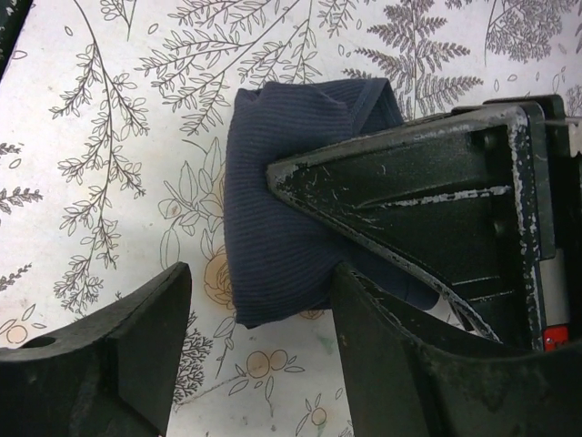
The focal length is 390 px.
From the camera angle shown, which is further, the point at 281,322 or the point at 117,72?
the point at 281,322

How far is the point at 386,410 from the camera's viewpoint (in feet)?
0.27

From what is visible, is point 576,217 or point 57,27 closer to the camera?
point 576,217

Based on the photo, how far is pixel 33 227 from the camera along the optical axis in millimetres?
149

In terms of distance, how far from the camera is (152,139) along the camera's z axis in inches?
6.49

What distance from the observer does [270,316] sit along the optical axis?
152 millimetres

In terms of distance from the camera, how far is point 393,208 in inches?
5.47

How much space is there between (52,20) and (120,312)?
0.432ft

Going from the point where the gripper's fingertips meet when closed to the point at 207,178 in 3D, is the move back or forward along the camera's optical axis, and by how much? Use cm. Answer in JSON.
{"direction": "forward", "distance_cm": 2.4}

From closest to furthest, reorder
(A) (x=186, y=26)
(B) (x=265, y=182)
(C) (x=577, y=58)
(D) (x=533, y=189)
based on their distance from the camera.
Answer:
(D) (x=533, y=189), (B) (x=265, y=182), (A) (x=186, y=26), (C) (x=577, y=58)

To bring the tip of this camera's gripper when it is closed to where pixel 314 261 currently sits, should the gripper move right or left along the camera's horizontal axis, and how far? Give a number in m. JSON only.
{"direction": "right", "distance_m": 0.021}

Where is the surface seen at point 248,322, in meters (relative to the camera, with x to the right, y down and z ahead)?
(-0.017, 0.040, 0.151)

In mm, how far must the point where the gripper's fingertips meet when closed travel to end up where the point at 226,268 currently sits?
32

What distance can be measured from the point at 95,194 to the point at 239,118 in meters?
0.07

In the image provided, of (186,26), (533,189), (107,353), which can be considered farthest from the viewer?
(186,26)

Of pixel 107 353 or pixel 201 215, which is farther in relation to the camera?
pixel 201 215

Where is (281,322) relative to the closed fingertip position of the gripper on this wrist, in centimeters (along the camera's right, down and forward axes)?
(0.8, 2.9, 3.6)

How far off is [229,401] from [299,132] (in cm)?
12.3

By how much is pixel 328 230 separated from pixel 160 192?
2.90 inches

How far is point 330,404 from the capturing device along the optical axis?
0.635 feet

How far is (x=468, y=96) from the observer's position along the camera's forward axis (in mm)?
220

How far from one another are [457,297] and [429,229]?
2.7 cm

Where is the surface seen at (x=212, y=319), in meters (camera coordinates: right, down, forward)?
(-0.035, 0.045, 0.174)

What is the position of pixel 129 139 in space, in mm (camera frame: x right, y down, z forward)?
(-68, -33, 162)

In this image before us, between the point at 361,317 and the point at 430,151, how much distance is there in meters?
0.06

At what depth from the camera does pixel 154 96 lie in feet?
0.54

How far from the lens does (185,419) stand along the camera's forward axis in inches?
6.69
